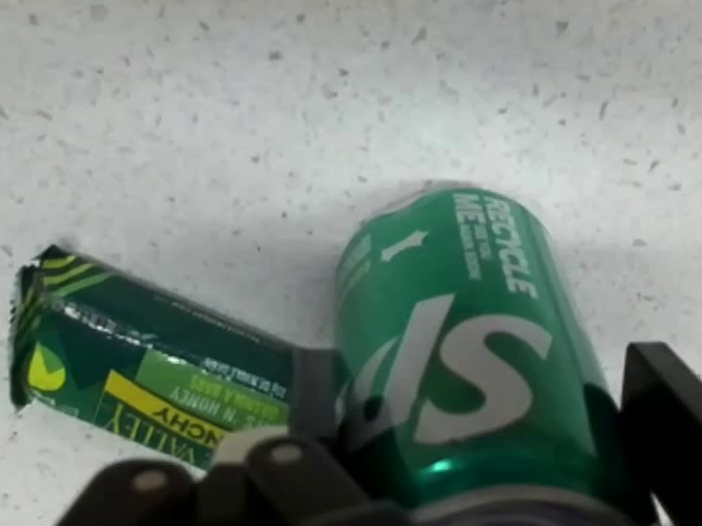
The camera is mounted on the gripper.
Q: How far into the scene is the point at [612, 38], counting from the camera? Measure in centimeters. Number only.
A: 20.5
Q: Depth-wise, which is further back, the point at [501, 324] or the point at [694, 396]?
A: point at [501, 324]
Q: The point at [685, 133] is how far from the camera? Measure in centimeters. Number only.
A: 21.4
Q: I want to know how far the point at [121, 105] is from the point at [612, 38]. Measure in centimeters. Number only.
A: 11.8
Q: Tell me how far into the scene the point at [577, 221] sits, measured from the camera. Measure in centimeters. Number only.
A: 22.7
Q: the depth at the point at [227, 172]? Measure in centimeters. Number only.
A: 22.6
